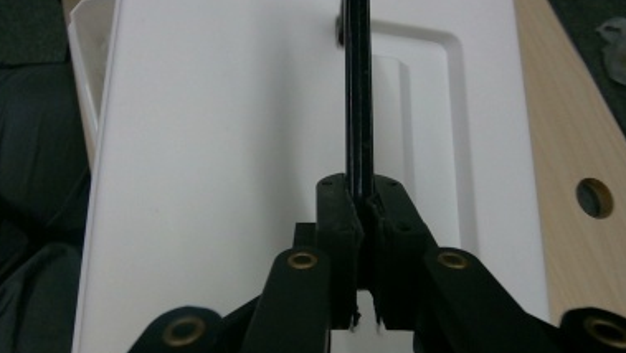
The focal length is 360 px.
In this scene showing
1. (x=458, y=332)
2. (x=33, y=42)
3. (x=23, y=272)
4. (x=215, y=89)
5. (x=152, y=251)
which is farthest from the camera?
(x=33, y=42)

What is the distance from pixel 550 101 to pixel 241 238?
18.64 inches

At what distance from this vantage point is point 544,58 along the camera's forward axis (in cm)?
46.9

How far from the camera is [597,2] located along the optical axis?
4.883 ft

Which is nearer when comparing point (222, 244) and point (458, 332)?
point (458, 332)

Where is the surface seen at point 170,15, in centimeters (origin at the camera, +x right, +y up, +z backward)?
(-5.8, 6.6, -14.8)

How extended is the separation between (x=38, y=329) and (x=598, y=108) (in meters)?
0.69

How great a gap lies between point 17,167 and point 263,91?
370 mm

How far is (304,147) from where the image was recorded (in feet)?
0.49

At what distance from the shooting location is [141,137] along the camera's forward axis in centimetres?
13.4

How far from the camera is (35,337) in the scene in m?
0.34

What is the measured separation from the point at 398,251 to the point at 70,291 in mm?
417

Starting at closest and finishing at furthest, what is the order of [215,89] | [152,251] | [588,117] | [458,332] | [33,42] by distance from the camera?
[458,332], [152,251], [215,89], [588,117], [33,42]

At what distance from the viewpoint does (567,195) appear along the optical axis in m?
0.41

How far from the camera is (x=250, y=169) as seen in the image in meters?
0.14

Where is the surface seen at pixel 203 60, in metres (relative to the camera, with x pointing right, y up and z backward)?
(-0.044, 0.047, -0.148)

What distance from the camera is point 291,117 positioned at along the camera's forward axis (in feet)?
0.50

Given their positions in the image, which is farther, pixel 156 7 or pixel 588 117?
pixel 588 117

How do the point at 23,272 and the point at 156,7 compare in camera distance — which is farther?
the point at 23,272

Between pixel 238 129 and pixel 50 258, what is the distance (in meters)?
0.37

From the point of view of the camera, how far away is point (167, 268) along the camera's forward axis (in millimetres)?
121

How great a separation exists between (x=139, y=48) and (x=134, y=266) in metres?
0.08

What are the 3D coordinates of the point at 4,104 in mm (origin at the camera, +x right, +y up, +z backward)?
(-322, 75, -382)
